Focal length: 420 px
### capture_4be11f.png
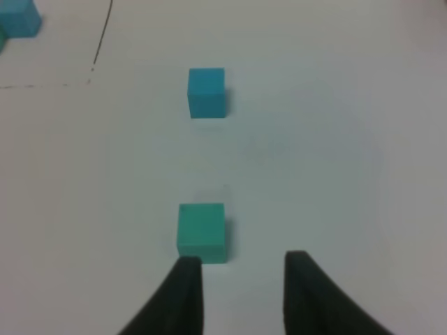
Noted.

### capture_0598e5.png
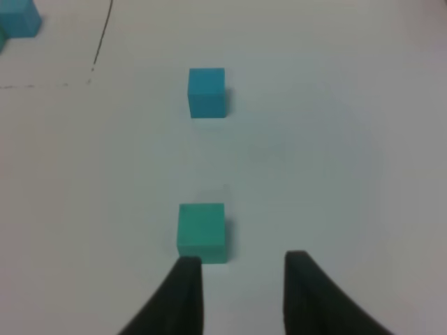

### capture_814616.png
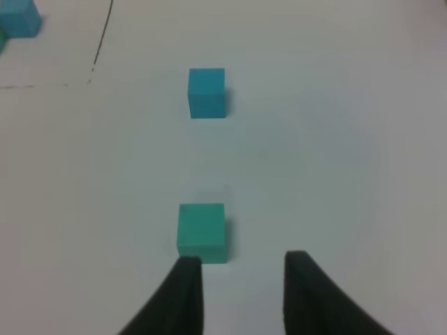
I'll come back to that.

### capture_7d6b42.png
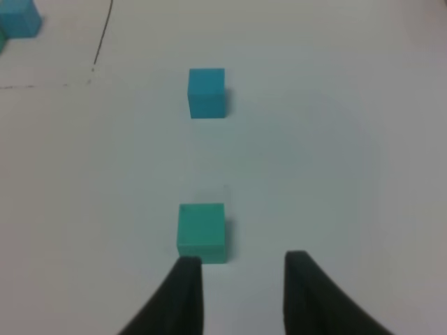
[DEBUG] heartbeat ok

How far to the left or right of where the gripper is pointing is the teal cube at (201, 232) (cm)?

Probably 2 cm to the left.

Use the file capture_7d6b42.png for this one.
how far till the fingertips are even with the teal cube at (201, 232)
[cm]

That'd be 21 cm.

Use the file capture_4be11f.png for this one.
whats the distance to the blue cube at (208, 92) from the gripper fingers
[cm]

Looks like 35 cm.

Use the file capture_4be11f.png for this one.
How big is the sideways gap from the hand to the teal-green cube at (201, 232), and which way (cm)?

Should be 2 cm to the left.

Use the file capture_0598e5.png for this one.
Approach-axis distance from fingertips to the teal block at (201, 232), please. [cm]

Looks like 21 cm.

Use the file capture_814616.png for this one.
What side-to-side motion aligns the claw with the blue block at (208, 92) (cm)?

It's 2 cm to the left.

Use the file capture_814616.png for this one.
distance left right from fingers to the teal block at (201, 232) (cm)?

Best guess: 2 cm to the left.

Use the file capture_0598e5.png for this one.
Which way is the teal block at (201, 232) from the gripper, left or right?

Pretty sure it's left.

